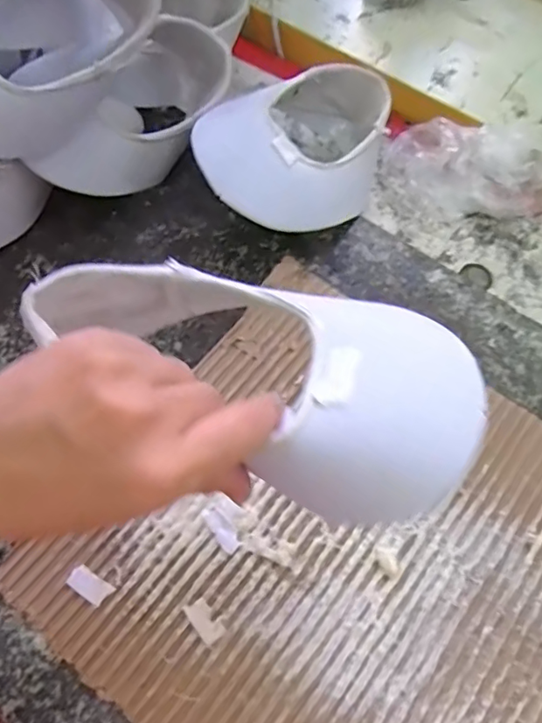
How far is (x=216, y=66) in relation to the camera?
0.435m

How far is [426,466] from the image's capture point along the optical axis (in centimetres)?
21.6

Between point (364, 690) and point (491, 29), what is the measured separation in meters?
0.560

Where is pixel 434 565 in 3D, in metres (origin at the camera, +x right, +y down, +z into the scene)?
(0.092, 0.114, 0.314)

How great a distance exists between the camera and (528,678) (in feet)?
0.950

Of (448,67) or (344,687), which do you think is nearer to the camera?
(344,687)

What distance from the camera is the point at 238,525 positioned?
1.066 ft

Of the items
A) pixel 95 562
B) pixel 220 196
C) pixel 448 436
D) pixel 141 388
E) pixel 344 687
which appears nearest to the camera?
pixel 141 388

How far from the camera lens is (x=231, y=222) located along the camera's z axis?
0.429 meters

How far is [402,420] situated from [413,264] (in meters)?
0.222

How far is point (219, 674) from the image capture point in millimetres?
294

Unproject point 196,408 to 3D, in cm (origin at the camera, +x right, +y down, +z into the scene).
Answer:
(-2.5, 1.6, 19.1)

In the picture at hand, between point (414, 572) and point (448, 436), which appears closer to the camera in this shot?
point (448, 436)

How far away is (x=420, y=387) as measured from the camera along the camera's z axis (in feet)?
0.727

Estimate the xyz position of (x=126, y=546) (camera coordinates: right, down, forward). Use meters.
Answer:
(-0.083, 0.106, 0.322)

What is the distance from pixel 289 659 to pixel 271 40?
0.550 m

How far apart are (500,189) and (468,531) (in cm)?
27.0

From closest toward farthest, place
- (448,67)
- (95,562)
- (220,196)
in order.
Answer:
(95,562) → (220,196) → (448,67)

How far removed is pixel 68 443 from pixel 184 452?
3.4 centimetres

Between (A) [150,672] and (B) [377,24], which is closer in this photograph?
(A) [150,672]

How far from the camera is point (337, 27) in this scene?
535 mm

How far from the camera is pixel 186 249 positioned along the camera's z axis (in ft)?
1.372

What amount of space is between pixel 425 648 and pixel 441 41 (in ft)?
1.666
